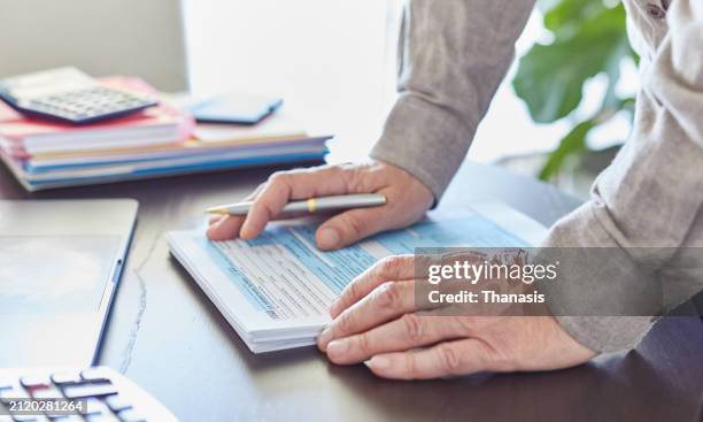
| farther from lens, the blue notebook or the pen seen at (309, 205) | The blue notebook |
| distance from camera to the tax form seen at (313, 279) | 97 centimetres |
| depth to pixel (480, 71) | 115 centimetres |
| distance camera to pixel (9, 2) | 149 centimetres |
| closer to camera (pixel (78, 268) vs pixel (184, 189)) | Pixel (78, 268) |
